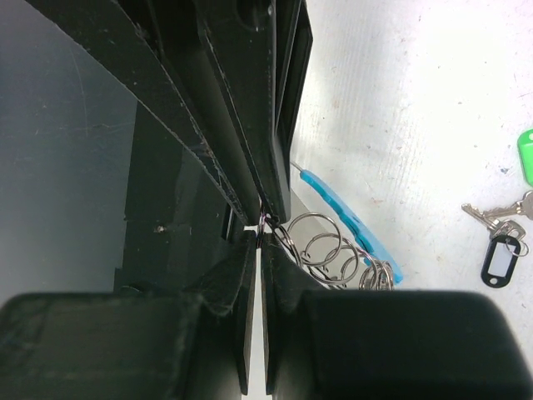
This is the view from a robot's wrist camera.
Q1. If the black oblong tag were slid to the green-tagged key near x=526, y=137, which way would it move in the image, down or up?
A1. up

Q2. In the photo, does the black oblong tag sit to the right or to the left of the fingertips?
A2. right

Q3. Would a 70mm advance along the gripper axis leave the fingertips short of the level of the green-tagged key near x=526, y=137? Write 1 for yes and 0 for no.
A3. 1

Q4. Vertically in the image, from the silver key near x=522, y=207 to the green-tagged key near x=526, y=137: up or down?
A4. up

Q5. Is the green-tagged key near x=526, y=137 right or left of the gripper's fingertips from this viewpoint?
A5. right

Q6. Is the claw hovering to the left of the silver key near x=522, y=207? Write 1 for yes and 0 for no.
A6. 1

Q7. Does a forward translation of 90mm carry the gripper's fingertips past the point level with the black oblong tag? Write 1 for yes and 0 for no.
A7. 1

